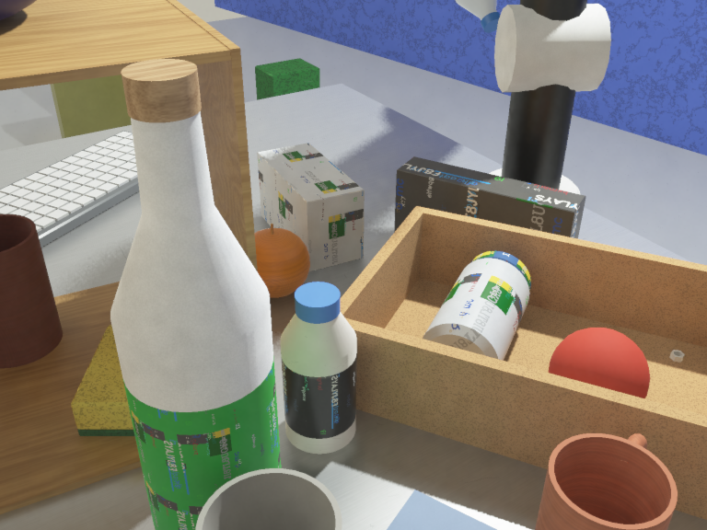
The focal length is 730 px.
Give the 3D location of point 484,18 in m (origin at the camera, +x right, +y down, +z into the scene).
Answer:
(0.191, -0.359, 1.063)

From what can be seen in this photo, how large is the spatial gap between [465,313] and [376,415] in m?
0.103

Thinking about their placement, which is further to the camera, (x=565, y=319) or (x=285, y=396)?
(x=565, y=319)

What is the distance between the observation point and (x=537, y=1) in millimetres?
697

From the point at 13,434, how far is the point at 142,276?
0.282m

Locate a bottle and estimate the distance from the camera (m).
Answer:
[189, 314], 0.322 m

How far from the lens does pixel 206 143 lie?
19.40 inches

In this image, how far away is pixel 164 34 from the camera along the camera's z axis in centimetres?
42.3

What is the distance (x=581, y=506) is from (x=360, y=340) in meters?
0.181

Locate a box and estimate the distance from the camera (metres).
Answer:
(312, 203), 0.687 metres

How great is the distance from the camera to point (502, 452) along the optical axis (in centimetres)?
52.0

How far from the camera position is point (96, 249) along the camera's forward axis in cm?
76.0

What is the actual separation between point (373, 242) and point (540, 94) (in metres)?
0.227

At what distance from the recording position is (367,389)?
545 mm

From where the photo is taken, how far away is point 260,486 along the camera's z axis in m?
0.366

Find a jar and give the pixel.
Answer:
[483, 305]

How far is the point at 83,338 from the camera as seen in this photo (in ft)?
2.049

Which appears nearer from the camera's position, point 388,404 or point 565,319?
point 388,404

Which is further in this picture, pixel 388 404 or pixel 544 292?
pixel 544 292

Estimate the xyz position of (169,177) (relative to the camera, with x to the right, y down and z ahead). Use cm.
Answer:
(-7.6, -3.7, 30.4)
